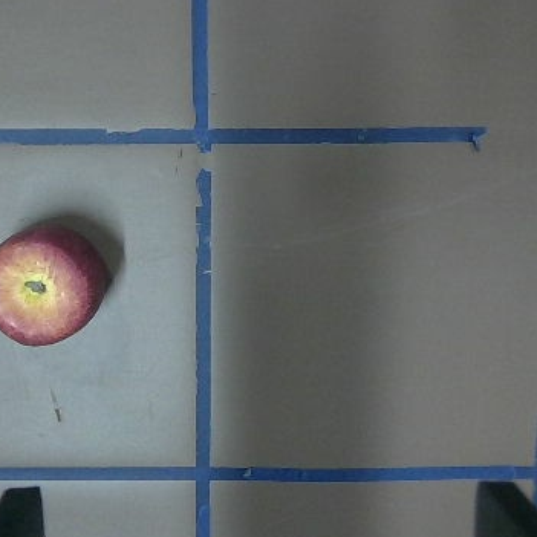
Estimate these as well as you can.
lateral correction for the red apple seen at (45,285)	left
